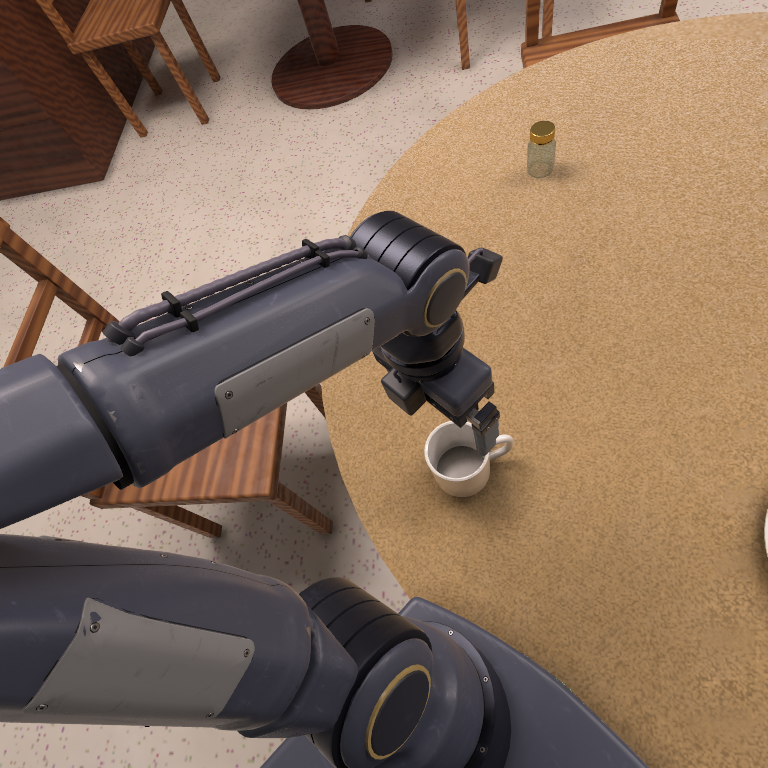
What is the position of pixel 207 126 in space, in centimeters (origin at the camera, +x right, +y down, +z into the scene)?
(-90.9, -132.6, 262.5)

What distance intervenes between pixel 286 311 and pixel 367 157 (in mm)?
2199

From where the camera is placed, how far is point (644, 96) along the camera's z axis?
3.312 ft

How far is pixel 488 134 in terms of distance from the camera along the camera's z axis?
3.468ft

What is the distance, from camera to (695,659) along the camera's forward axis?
1.910 ft

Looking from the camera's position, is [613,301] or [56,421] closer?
[56,421]

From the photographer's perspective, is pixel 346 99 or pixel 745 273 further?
pixel 346 99

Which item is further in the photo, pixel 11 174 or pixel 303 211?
pixel 11 174

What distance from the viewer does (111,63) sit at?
272.9 centimetres

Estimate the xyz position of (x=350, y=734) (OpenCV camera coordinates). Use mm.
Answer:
(-23, 240, 349)

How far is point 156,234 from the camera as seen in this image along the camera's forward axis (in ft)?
7.590

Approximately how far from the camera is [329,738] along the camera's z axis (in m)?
0.349

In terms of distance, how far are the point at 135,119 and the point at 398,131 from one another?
4.620 ft

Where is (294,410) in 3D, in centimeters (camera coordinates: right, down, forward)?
(-30.3, 9.0, 172.4)

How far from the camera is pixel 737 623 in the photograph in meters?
0.589

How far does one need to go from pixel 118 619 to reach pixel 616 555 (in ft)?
1.974

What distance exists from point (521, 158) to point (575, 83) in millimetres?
237

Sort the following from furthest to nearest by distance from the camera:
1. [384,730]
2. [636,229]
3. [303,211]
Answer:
1. [303,211]
2. [636,229]
3. [384,730]

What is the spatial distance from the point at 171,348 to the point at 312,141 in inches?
95.73

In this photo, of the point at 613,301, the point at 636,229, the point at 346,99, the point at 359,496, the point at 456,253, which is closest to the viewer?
the point at 456,253

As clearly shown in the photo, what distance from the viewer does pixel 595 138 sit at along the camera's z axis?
986mm

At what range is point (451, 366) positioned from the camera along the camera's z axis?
1.371ft

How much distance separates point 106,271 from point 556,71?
6.551 ft
